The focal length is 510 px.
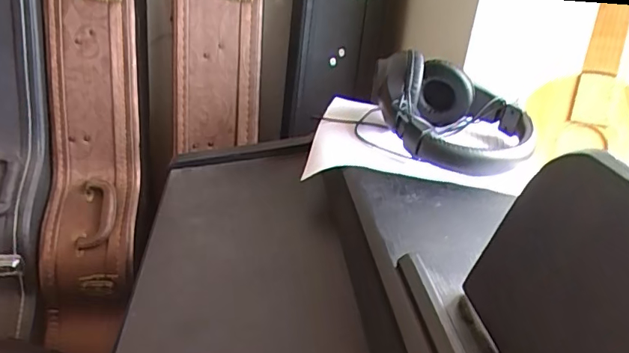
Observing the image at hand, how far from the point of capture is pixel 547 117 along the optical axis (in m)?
0.620

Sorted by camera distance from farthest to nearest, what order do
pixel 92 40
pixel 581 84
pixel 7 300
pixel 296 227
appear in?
pixel 92 40 → pixel 7 300 → pixel 581 84 → pixel 296 227

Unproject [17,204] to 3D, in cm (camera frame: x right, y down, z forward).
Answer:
(-51.3, 4.8, 88.0)

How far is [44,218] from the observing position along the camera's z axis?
3.022 ft

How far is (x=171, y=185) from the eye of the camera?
623mm

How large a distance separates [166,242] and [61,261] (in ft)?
1.638

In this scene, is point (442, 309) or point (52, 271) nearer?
point (442, 309)

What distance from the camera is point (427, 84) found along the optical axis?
62.7cm

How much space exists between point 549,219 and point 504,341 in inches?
3.75

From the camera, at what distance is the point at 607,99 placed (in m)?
0.612

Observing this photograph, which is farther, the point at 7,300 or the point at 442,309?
the point at 7,300

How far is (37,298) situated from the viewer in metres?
0.912

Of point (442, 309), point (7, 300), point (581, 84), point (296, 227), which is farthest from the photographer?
point (7, 300)

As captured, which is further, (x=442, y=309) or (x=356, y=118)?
(x=356, y=118)

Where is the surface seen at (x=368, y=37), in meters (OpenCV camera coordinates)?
(0.108, -0.281, 1.026)

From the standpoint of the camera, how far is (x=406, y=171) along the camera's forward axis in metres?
0.544

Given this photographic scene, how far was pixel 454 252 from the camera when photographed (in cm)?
40.3

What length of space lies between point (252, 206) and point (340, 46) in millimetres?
542

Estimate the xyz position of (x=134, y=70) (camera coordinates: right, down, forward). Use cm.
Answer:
(-36.2, -21.3, 102.4)

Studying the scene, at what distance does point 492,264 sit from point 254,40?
2.419 feet

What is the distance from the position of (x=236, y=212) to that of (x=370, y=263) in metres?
0.207

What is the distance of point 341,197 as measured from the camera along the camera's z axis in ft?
1.732

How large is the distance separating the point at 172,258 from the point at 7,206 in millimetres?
530
